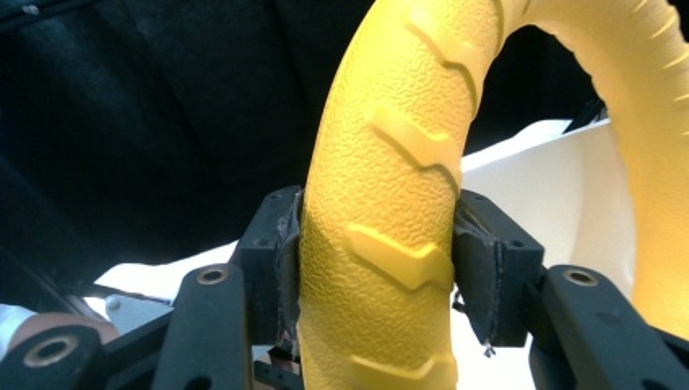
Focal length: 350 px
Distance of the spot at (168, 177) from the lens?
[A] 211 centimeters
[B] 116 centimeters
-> B
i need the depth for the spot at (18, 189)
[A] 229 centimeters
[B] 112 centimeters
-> B
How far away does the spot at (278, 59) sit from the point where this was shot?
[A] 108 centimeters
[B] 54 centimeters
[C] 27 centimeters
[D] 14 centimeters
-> A
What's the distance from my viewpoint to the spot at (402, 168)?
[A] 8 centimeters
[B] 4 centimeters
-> A
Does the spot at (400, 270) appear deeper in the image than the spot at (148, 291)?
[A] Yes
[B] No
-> B
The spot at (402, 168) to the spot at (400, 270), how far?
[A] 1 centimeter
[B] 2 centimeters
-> B
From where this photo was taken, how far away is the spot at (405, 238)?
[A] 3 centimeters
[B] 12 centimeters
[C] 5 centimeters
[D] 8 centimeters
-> D
